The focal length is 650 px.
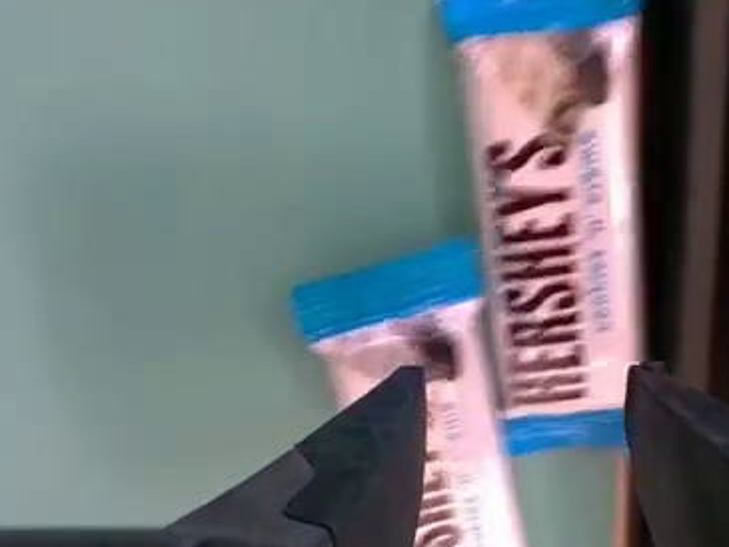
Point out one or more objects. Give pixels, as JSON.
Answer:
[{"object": "slim white-and-blue wrapped bar", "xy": [432, 444]}]

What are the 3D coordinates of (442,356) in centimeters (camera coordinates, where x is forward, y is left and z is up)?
(11.8, -1.5, -1.5)

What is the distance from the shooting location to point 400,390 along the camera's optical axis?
0.307 feet

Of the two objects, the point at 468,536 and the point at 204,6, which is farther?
the point at 468,536

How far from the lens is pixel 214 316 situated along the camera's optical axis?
12.0 cm

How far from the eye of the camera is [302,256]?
11.8cm

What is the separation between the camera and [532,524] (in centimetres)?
13.2

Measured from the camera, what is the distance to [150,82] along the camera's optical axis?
11.0cm

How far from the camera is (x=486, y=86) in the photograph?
0.107 metres

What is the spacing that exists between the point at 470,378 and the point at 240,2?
7.5 centimetres

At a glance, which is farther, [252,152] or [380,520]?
[252,152]

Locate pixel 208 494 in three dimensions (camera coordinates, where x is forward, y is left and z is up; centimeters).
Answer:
(12.8, 2.9, -4.2)

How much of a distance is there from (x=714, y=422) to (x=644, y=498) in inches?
0.81

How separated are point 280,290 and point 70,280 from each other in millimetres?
34

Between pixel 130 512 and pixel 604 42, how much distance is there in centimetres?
12.1

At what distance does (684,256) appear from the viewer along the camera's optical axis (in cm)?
11.5

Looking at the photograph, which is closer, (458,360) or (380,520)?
(380,520)

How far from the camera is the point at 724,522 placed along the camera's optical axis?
66 mm
